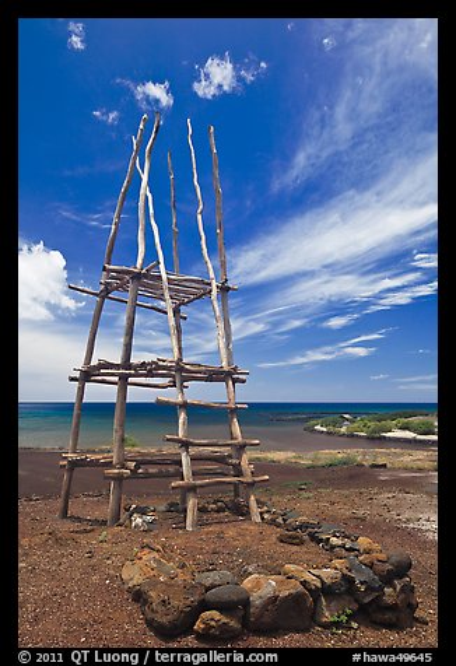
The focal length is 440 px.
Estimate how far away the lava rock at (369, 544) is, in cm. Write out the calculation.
Edge pixels: (357, 545), (380, 545)
Real span ≈ 35.5 cm
Span in pixels = 380 - 357 = 23 px
Depth = focal length · real span / span in pixels = 440 · 35.5 / 23 = 679.1 cm
